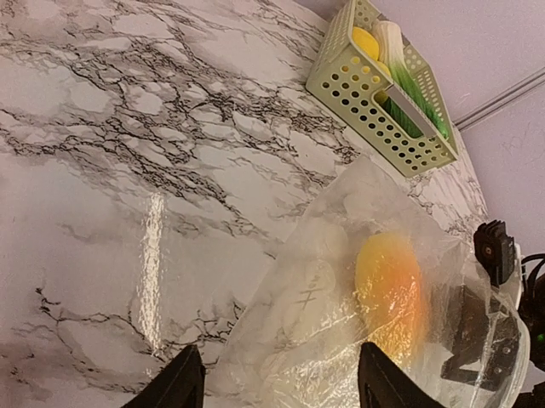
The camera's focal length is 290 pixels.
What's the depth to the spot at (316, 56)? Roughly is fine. Roughly 36 cm.
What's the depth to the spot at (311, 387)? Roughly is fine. Roughly 16 cm.
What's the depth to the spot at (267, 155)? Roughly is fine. Roughly 24 cm.
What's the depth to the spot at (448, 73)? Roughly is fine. Roughly 59 cm.
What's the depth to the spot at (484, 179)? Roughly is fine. Roughly 70 cm.
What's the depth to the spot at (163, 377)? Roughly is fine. Roughly 7 cm.
